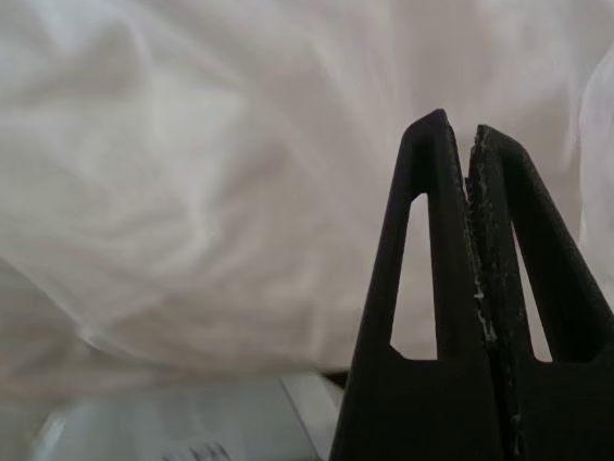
1. Judging from the image, how far is the point at <110, 148> from the point at <74, 167> in inches? Leave out the unit.
0.8
2. How far from the camera would you say the point at <226, 235> is in inches? Leave out the unit.
13.0
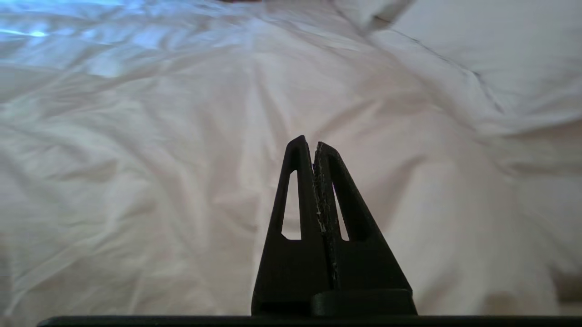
3. Judging from the image, how far is the point at <449, 240> from the point at <346, 112> in inches? Leave out the unit.
7.9
4. How far from the camera would you say the point at <449, 240> is in inches? Leave out the unit.
10.3
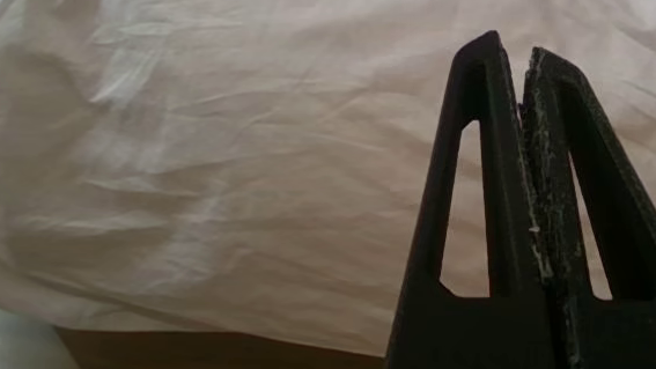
5. Judging from the image, how far is the point at <53, 90> from the point at <378, 161> in inches? Leave out the unit.
7.7
6. How far from the camera would you say the point at <189, 221> is in inches? Leave out the unit.
18.8
